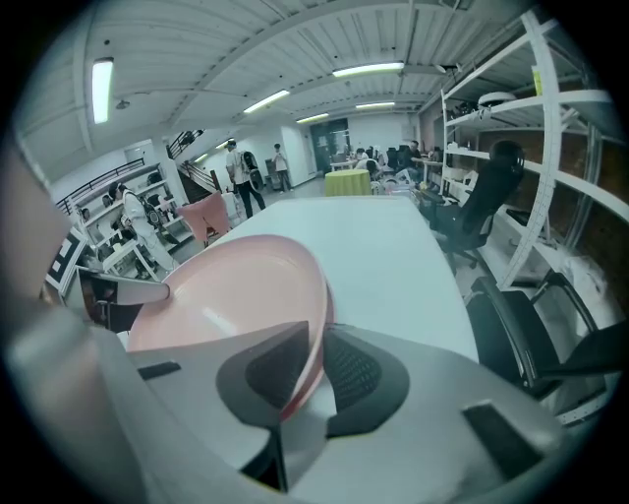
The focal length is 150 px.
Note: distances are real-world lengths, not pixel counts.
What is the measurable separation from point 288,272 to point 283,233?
262mm

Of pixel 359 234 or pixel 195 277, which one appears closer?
pixel 195 277

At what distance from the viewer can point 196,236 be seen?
187.3 centimetres

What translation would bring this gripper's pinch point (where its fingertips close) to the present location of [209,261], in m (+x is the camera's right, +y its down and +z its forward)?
(-0.132, -0.036, 0.066)

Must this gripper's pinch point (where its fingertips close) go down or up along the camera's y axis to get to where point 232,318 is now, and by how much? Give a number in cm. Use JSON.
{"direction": "down", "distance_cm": 2.5}

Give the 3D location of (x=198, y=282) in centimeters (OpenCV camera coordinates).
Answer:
(-14.7, 4.2, 15.6)

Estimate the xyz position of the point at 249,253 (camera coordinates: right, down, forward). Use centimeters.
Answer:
(-8.5, 0.7, 18.3)

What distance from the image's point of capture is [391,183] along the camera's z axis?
2.610 m

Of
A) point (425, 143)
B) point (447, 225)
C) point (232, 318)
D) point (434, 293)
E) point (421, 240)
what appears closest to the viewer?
point (232, 318)

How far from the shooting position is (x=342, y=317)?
174 millimetres

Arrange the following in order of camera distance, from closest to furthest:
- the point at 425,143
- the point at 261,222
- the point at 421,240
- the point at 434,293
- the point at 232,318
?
the point at 232,318 → the point at 434,293 → the point at 421,240 → the point at 261,222 → the point at 425,143

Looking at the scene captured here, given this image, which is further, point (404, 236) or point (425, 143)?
point (425, 143)

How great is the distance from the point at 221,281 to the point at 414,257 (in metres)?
0.304

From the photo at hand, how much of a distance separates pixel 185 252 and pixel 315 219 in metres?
3.276

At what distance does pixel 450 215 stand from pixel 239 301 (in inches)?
62.88

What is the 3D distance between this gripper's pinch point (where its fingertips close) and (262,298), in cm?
6.5

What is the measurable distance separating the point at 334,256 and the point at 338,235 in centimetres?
8.1

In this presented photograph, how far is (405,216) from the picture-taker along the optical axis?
0.377 m

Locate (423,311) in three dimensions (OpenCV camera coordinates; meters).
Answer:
(0.136, 0.080, 0.154)

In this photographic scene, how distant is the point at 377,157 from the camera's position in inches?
176.45

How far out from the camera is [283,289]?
0.148m

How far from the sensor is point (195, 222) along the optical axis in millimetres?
1729

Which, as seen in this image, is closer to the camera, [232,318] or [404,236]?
[232,318]

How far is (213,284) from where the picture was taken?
6.26 inches

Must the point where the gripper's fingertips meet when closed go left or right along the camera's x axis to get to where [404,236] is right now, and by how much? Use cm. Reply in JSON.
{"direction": "right", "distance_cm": 20.3}

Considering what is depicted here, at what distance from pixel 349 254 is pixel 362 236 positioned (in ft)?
0.234

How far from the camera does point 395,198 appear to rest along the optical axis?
510 millimetres
